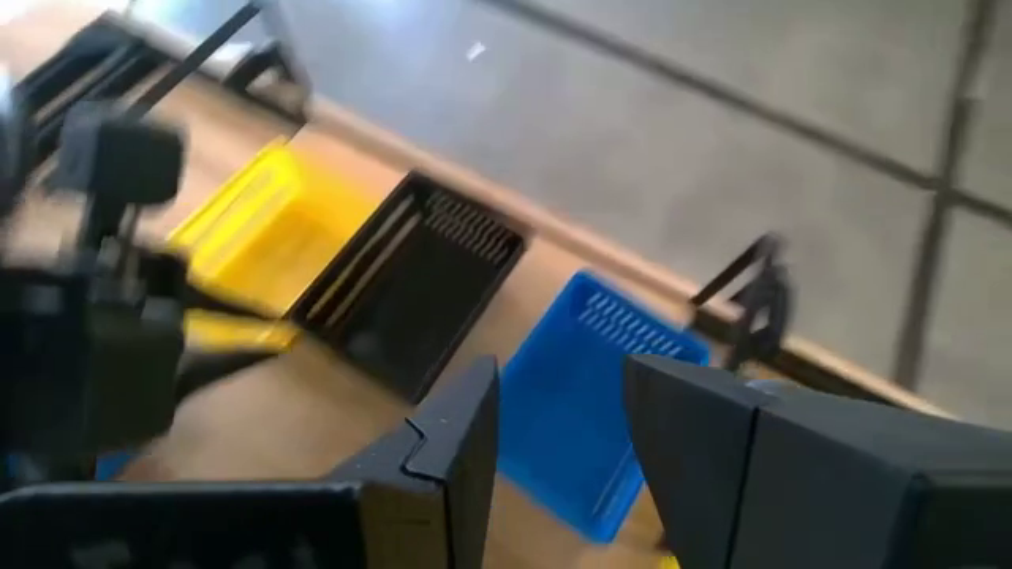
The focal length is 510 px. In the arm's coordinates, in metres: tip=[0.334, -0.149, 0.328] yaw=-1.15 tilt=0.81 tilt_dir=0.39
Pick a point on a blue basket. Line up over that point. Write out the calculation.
Blue basket: pixel (566, 457)
Going straight down, the gripper lands at: (519, 490)
Error right in the picture ≈ 0.036 m
Error up in the picture ≈ 0.022 m
Picture right, in the arm's axes = (cos(yaw), sin(yaw)) = (cos(-1.15), sin(-1.15)) = (0.408, -0.913)
Picture up, in the arm's axes = (-sin(yaw), cos(yaw)) = (0.913, 0.408)
Move = error right × picture right + error up × picture up = 0.036 × (0.408, -0.913) + 0.022 × (0.913, 0.408) = (0.035, -0.024) m
Goal = tip + move = (0.334, -0.149) + (0.035, -0.024) = (0.369, -0.173) m
Length of the move = √(0.035² + (-0.024)²) = 0.042 m
Lined up to begin with (within 0.02 m)? 0.042 ≥ 0.02, so no
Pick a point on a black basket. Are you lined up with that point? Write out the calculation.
Black basket: pixel (391, 305)
Going straight down, the gripper lands at: (519, 490)
Error right in the picture ≈ -0.114 m
Error up in the picture ≈ 0.151 m
Picture right, in the arm's axes = (cos(yaw), sin(yaw)) = (cos(-1.15), sin(-1.15)) = (0.408, -0.913)
Picture up, in the arm's axes = (-sin(yaw), cos(yaw)) = (0.913, 0.408)
Move = error right × picture right + error up × picture up = -0.114 × (0.408, -0.913) + 0.151 × (0.913, 0.408) = (0.091, 0.166) m
Goal = tip + move = (0.334, -0.149) + (0.091, 0.166) = (0.425, 0.017) m
Length of the move = √(0.091² + 0.166²) = 0.189 m
Lined up (within 0.02 m)? 0.189 ≥ 0.02, so no
